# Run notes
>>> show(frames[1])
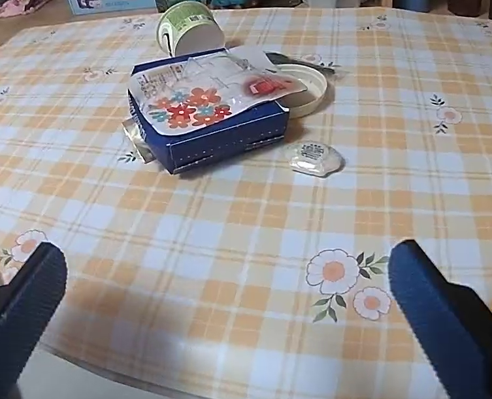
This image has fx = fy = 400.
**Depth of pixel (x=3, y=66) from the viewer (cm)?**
63

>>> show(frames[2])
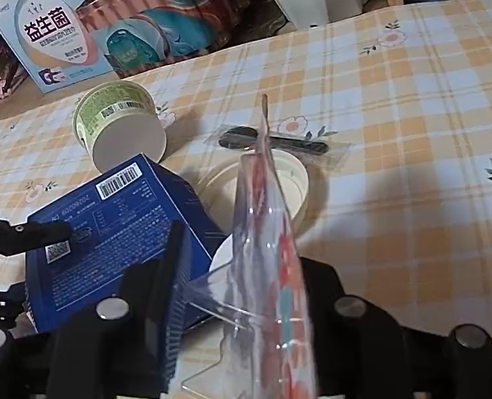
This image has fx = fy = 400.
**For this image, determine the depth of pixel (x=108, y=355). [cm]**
7

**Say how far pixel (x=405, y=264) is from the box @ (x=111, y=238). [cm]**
19

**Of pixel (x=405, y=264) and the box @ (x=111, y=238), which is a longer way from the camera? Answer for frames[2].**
box @ (x=111, y=238)

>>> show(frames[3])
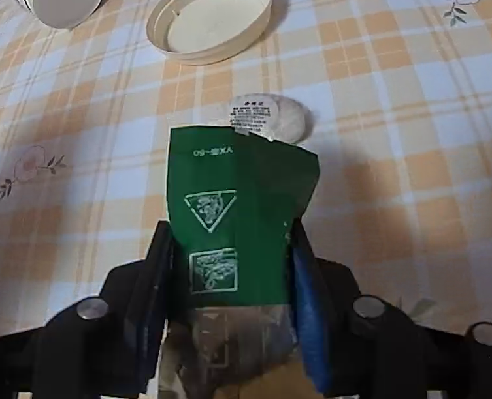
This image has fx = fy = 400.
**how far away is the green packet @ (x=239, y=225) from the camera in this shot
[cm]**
11

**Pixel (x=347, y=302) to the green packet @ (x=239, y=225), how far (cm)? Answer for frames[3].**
4

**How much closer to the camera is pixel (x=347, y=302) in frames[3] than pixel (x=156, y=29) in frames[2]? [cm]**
42

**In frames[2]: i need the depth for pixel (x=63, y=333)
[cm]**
7

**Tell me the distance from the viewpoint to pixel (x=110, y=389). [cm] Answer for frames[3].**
7

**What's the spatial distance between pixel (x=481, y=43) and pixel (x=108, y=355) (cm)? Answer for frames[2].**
38

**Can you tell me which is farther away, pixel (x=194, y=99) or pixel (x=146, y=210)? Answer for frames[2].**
pixel (x=194, y=99)

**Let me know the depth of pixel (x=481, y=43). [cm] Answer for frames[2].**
31

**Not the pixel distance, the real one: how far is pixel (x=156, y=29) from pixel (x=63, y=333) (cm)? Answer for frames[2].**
51

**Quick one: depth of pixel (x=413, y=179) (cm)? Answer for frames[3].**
17

